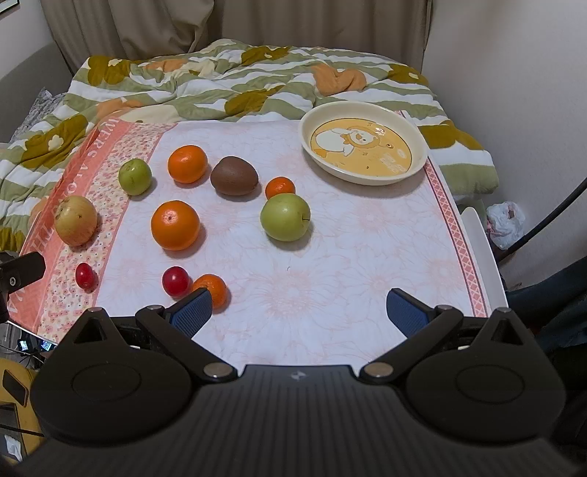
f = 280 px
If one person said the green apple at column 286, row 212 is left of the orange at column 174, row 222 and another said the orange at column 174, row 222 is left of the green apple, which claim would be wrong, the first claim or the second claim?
the first claim

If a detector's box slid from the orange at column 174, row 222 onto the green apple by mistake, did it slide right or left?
right

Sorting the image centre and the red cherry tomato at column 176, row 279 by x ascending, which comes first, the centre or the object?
the object

